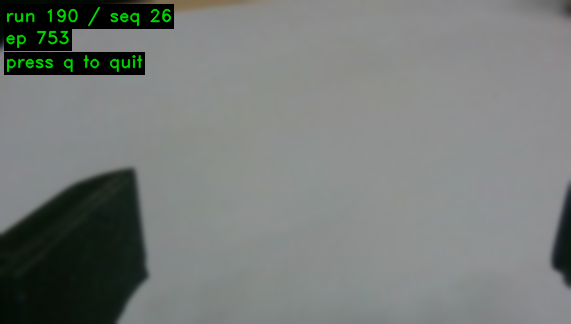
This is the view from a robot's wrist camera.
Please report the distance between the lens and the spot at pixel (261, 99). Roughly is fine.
approx. 28 centimetres
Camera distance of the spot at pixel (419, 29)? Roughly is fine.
approx. 35 centimetres
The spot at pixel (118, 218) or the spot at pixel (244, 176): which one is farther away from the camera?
the spot at pixel (244, 176)
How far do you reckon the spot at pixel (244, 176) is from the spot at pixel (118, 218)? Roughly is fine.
approx. 14 centimetres
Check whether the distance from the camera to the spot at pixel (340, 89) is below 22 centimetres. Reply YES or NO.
NO
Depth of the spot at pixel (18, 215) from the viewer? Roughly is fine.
approx. 21 centimetres
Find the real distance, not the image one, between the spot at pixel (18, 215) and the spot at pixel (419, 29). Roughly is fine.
approx. 31 centimetres
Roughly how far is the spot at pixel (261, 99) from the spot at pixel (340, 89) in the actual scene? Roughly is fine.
approx. 5 centimetres
